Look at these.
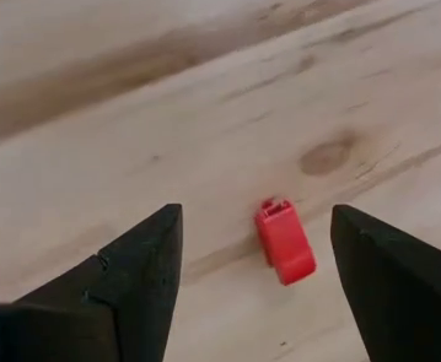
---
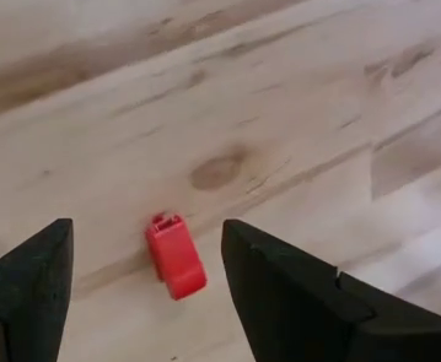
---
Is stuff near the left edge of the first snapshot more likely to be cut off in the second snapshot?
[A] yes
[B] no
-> [A]
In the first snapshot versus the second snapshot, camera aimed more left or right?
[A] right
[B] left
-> [B]
